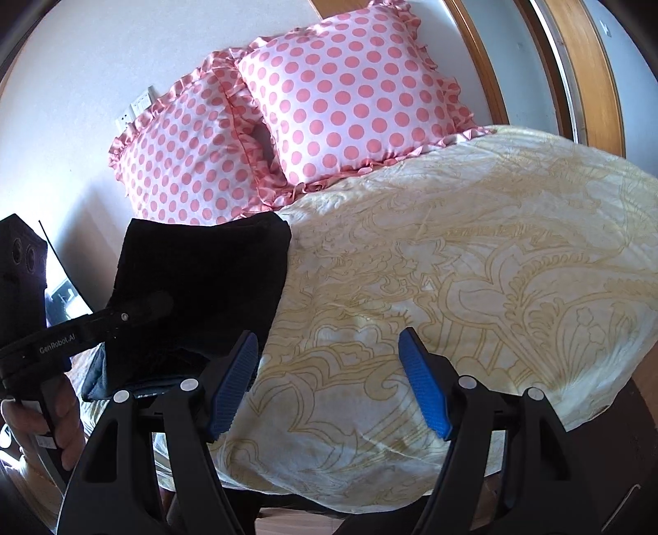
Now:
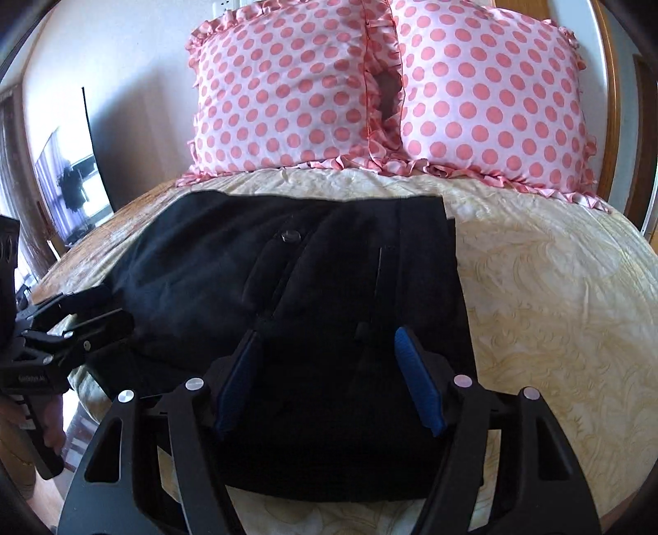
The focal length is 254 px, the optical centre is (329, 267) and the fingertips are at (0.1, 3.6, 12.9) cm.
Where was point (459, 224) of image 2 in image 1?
[315, 220]
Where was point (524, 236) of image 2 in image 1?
[372, 200]
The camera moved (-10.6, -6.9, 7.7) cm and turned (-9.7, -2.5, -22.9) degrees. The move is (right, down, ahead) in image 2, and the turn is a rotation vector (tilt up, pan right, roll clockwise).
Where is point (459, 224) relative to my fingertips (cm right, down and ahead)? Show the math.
Match in image 1: (315, 220)
Lens distortion: too large to triangulate
Depth by eye ~ 24.2 cm
Right of the camera ~ 14.0 cm
Down from the camera ~ -4.6 cm
From the fingertips = (right, down, depth) - fingertips = (14.0, -4.6, 24.2) - (0.1, 3.6, 12.9) = (13.9, -8.2, 11.3) cm
Between the fingers? no
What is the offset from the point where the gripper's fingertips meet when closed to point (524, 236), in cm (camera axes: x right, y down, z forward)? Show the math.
Match in image 1: (372, 200)
Lens distortion: too large to triangulate
Depth by eye ~ 21.4 cm
Right of the camera ~ 21.3 cm
Down from the camera ~ -3.4 cm
From the fingertips = (right, down, depth) - fingertips = (21.3, -3.4, 21.4) - (0.1, 3.6, 12.9) = (21.2, -7.0, 8.5) cm
Between the fingers? no
